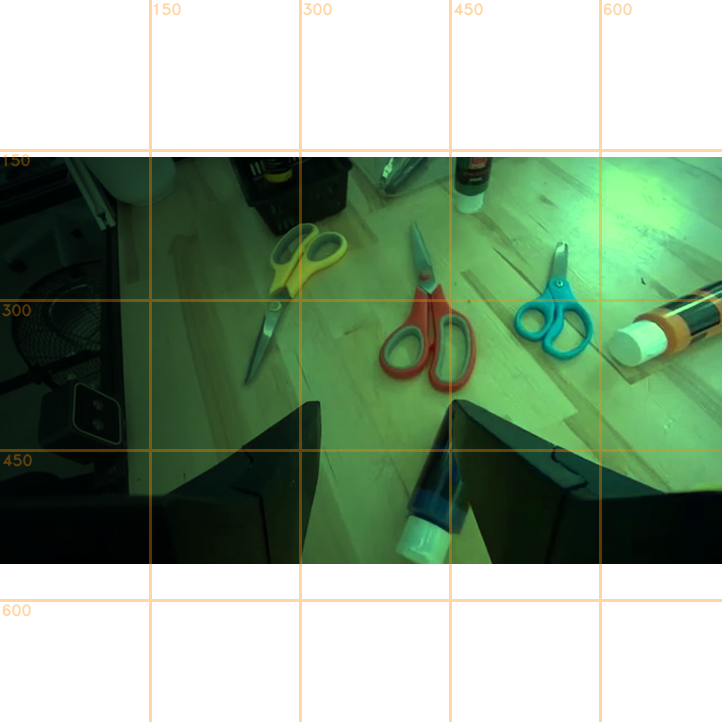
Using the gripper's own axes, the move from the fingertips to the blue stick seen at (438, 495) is 3.4 cm right, 9.1 cm down and 7.3 cm forward.
